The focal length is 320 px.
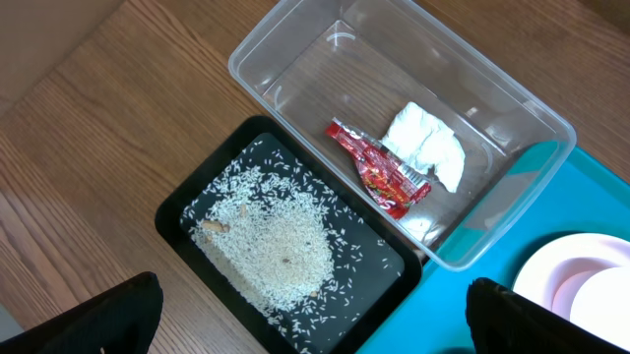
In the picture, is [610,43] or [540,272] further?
[610,43]

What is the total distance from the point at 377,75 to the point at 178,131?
0.278 meters

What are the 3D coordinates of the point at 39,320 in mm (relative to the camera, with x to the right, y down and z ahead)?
(-355, 182, 406)

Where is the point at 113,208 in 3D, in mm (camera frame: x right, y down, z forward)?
(-270, 41, 422)

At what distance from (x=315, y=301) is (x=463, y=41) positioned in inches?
12.96

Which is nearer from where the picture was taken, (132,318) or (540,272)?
(132,318)

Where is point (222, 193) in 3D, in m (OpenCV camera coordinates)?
(-0.120, 0.019, 0.412)

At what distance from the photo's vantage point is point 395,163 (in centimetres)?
36.3

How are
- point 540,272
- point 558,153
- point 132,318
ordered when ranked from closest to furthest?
1. point 132,318
2. point 558,153
3. point 540,272

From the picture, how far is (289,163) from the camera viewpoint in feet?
1.351

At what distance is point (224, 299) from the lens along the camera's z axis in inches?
15.09

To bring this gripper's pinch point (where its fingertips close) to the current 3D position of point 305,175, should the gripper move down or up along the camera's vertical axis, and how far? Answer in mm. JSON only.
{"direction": "up", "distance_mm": 37}

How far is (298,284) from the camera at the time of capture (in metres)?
0.388

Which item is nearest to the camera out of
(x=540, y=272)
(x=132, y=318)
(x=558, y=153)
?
(x=132, y=318)

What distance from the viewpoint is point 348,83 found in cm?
42.6

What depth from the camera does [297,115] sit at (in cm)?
42.3

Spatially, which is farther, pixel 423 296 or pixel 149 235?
pixel 149 235

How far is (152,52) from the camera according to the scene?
454mm

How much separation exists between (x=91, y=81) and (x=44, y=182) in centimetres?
15.5

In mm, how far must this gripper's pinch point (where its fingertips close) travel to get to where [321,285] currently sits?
307

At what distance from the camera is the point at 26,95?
1.498 feet

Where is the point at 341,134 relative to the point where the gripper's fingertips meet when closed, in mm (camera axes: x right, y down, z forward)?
(30, -86, 280)

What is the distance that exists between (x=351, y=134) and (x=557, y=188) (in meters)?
0.263

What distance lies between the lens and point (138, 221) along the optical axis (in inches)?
16.41

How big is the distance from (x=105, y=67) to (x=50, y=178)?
0.567 ft

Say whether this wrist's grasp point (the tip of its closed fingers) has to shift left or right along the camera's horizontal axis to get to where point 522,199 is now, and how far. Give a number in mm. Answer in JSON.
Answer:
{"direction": "right", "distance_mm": 193}

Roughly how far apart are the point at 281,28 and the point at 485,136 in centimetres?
28.1
